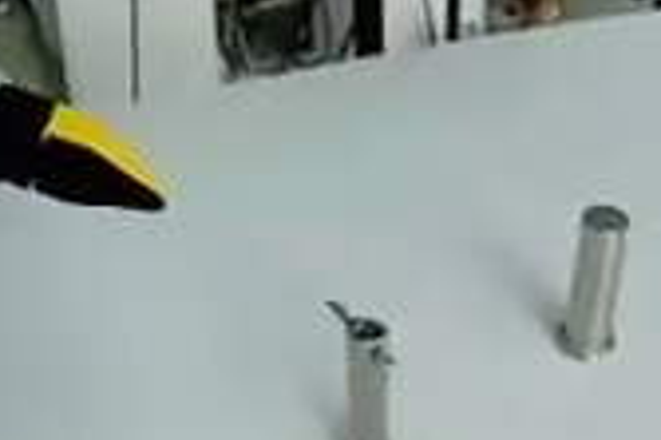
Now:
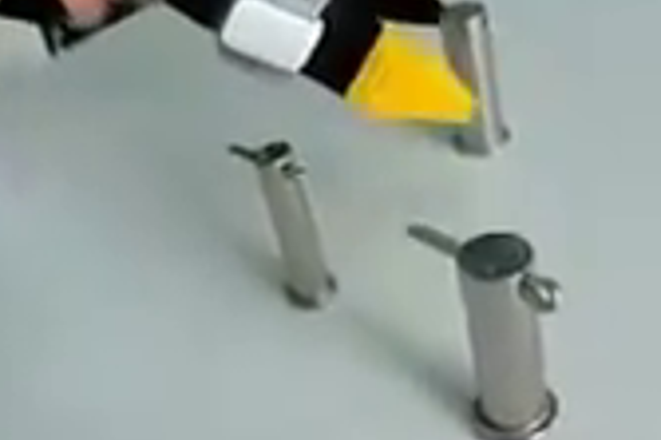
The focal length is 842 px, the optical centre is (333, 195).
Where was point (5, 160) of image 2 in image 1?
hidden
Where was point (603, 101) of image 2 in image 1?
out of view
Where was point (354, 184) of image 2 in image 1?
[447, 351]
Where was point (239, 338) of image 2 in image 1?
out of view
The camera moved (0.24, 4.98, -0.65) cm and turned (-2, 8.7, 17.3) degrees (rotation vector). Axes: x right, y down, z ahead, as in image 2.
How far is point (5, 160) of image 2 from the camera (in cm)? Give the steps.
Match in image 1: hidden, so can't triangulate
Estimated depth ≈ 47.0 cm
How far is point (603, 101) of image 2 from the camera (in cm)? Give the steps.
Match in image 1: out of view, so can't triangulate
Estimated depth ≈ 38.2 cm
